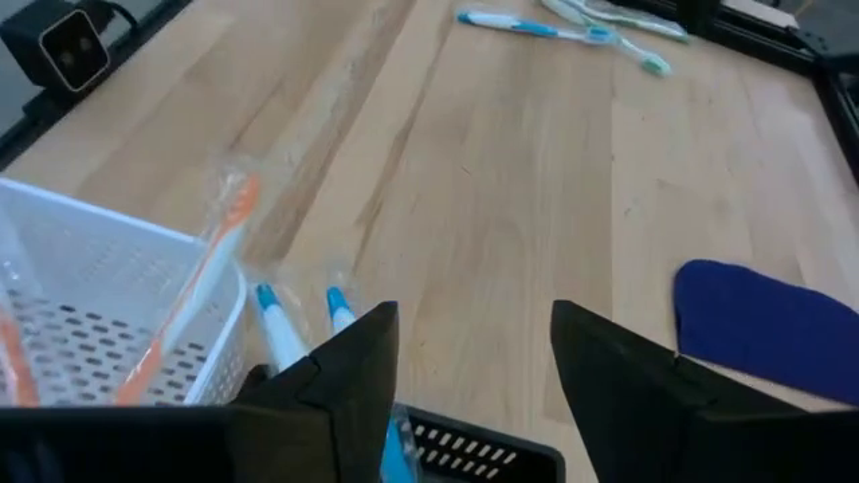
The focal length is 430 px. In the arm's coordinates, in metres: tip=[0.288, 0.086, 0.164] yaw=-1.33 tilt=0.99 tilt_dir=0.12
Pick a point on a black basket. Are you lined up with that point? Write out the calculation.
Black basket: at (466, 454)
Spot straight below the gripper: (408, 421)
Offset right in the image ≈ 0.033 m
Offset up in the image ≈ -0.010 m
Image right, in the arm's axes = (cos(yaw), sin(yaw)) = (cos(-1.33), sin(-1.33)) = (0.238, -0.971)
Image up, in the arm's axes = (-sin(yaw), cos(yaw)) = (0.971, 0.238)
Move = offset right · image right + offset up · image up = 0.033 · (0.238, -0.971) + (-0.010) · (0.971, 0.238) = (-0.002, -0.034) m
Target = tip + move = (0.288, 0.086) + (-0.002, -0.034) = (0.286, 0.052) m
Length of the move = √((-0.002)² + (-0.034)²) = 0.034 m
Lined up (within 0.02 m)? 0.034 ≥ 0.02, so no
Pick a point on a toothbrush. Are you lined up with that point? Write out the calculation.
Toothbrush: at (224, 240)
Spot straight below the gripper: (408, 421)
Offset right in the image ≈ -0.086 m
Offset up in the image ≈ 0.055 m
Image right, in the arm's axes = (cos(yaw), sin(yaw)) = (cos(-1.33), sin(-1.33)) = (0.238, -0.971)
Image up, in the arm's axes = (-sin(yaw), cos(yaw)) = (0.971, 0.238)
Move = offset right · image right + offset up · image up = -0.086 · (0.238, -0.971) + 0.055 · (0.971, 0.238) = (0.033, 0.097) m
Target = tip + move = (0.288, 0.086) + (0.033, 0.097) = (0.321, 0.183) m
Length of the move = √(0.033² + 0.097²) = 0.102 m
Lined up (within 0.02 m)? 0.102 ≥ 0.02, so no
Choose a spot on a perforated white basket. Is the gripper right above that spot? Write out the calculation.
Perforated white basket: at (112, 262)
Spot straight below the gripper: (408, 421)
Offset right in the image ≈ -0.149 m
Offset up in the image ≈ 0.063 m
Image right, in the arm's axes = (cos(yaw), sin(yaw)) = (cos(-1.33), sin(-1.33)) = (0.238, -0.971)
Image up, in the arm's axes = (-sin(yaw), cos(yaw)) = (0.971, 0.238)
Move = offset right · image right + offset up · image up = -0.149 · (0.238, -0.971) + 0.063 · (0.971, 0.238) = (0.026, 0.160) m
Target = tip + move = (0.288, 0.086) + (0.026, 0.160) = (0.314, 0.246) m
Length of the move = √(0.026² + 0.160²) = 0.162 m
Lined up (within 0.02 m)? 0.162 ≥ 0.02, so no
